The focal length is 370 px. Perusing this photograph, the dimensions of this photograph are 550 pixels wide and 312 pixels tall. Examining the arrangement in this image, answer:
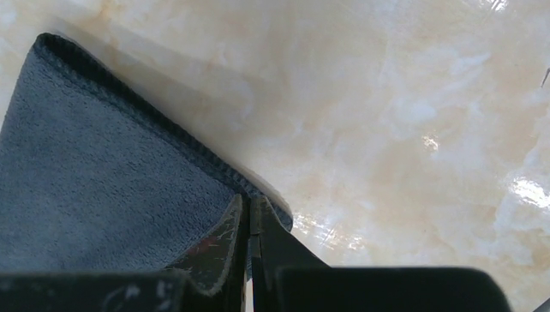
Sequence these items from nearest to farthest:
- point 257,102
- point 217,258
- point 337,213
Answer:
point 217,258
point 257,102
point 337,213

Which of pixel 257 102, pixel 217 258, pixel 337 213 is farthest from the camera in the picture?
pixel 337 213

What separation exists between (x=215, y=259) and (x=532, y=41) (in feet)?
0.49

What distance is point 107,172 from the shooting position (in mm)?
191

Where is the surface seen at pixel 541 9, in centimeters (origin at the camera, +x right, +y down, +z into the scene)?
(10.2, -5.6, 14.3)

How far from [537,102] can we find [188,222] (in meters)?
0.17

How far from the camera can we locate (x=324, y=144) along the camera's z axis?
17.9 centimetres

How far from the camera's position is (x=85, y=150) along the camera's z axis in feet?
0.61

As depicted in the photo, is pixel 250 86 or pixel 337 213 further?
pixel 337 213

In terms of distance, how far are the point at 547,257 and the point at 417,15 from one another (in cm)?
14.6

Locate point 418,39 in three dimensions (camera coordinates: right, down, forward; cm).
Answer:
(5.9, -4.8, 15.3)

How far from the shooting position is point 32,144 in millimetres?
189

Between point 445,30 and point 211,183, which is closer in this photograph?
point 445,30

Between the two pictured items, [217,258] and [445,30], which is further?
[445,30]

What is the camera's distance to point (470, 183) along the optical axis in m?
0.18

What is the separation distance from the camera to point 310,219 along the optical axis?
0.661ft

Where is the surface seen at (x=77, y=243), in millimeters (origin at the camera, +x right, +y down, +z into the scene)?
(-117, 52, 215)

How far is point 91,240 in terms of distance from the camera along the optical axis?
0.21 metres

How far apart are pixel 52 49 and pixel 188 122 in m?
0.07

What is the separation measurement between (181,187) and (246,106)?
54mm

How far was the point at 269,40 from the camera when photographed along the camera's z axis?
15.9 cm

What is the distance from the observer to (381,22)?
151 millimetres

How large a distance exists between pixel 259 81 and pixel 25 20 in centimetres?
11.3
